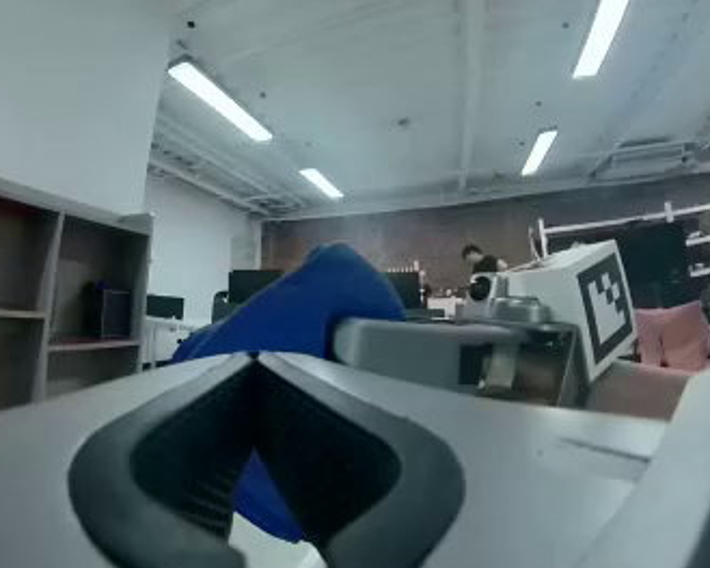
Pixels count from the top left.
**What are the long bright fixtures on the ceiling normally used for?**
Lighting the room

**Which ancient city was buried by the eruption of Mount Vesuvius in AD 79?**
The Roman city of Pompeii was buried by the eruption.

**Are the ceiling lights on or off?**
On

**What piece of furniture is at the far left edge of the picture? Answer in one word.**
Shelf

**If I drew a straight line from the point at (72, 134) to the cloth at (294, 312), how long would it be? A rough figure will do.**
89 cm.

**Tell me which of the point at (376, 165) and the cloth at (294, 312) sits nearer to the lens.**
The cloth at (294, 312).

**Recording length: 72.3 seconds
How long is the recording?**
72.3 seconds

